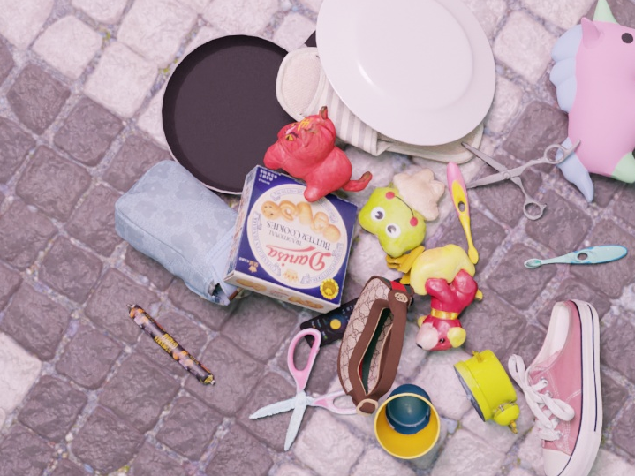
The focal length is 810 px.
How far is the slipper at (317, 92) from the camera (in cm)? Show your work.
Edge pixels: (277, 70), (471, 159)
True size across the view ≈ 26.6 cm
Size in the image = √((471 - 277)² + (159 - 70)²) = 213 px
Distance from the camera = focal length × true size / size in the image = 810 × 26.6 / 213 = 101.2 cm
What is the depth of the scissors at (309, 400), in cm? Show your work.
Edge pixels: (314, 328), (285, 450)
True size across the view ≈ 16.5 cm
Size in the image = √((314 - 285)² + (450 - 328)²) = 125 px
Distance from the camera = focal length × true size / size in the image = 810 × 16.5 / 125 = 106.9 cm
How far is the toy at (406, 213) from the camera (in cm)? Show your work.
Edge pixels: (366, 231), (432, 171)
True size across the view ≈ 11.5 cm
Size in the image = √((432 - 366)² + (231 - 171)²) = 89 px
Distance from the camera = focal length × true size / size in the image = 810 × 11.5 / 89 = 104.7 cm
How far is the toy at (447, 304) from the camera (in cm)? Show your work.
Edge pixels: (446, 244), (446, 349)
True size across the view ≈ 13.4 cm
Size in the image = 349 - 244 = 105 px
Distance from the camera = focal length × true size / size in the image = 810 × 13.4 / 105 = 103.4 cm
